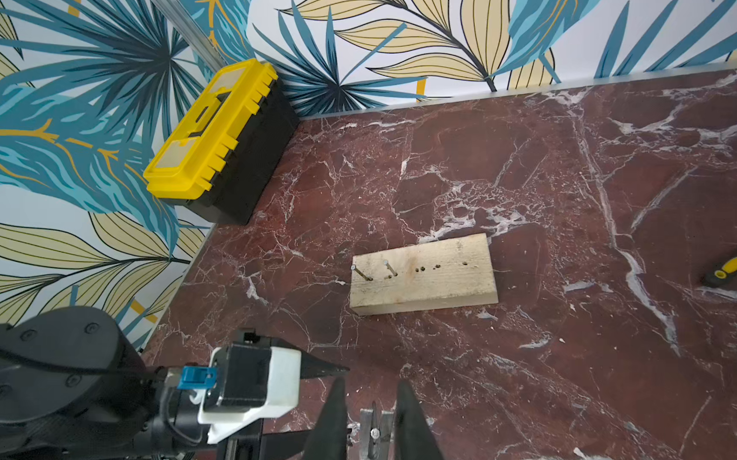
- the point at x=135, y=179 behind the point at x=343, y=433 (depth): 57.8 centimeters
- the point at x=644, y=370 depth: 29.8 centimeters
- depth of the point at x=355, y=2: 54.5 centimeters
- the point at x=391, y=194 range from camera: 54.7 centimeters
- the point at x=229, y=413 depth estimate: 17.4 centimeters
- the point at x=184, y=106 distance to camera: 72.6 centimeters
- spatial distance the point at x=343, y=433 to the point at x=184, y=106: 86.5 centimeters
